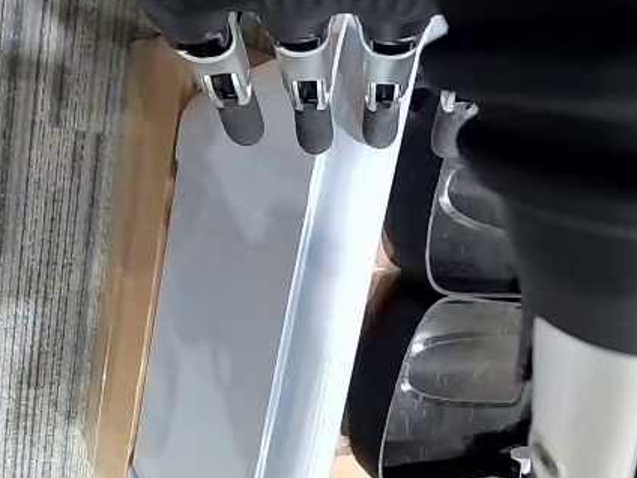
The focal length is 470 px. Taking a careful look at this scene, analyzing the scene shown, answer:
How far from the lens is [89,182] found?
58.4cm

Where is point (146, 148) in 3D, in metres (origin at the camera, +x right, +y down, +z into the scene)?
(-0.186, -0.099, 0.522)

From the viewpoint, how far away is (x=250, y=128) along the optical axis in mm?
168

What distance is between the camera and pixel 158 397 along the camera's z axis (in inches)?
17.19

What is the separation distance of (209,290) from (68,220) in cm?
32.4

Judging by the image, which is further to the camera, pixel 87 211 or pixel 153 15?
pixel 87 211

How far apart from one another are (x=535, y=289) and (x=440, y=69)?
34mm

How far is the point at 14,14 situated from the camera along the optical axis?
52.2cm

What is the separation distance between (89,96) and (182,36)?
531 millimetres

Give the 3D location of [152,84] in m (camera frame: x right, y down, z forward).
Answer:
(-0.176, -0.164, 0.513)

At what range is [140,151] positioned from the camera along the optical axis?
21.12 inches

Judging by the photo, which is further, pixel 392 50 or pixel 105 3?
pixel 105 3

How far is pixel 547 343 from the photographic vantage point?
6.8 cm

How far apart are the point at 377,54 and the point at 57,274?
1.863 ft

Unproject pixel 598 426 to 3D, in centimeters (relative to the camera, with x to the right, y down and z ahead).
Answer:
(4.0, 2.7, 6.6)

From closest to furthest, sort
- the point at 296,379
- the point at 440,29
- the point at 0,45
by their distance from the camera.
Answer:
the point at 440,29 < the point at 296,379 < the point at 0,45

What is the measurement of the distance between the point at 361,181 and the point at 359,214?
1.3cm

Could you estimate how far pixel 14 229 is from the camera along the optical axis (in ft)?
1.838

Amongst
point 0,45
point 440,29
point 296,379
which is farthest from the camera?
point 0,45

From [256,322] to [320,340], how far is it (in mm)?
89

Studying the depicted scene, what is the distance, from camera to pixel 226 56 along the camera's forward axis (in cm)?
13.1

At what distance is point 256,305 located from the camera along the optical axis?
278 millimetres

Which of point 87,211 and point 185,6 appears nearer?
point 185,6
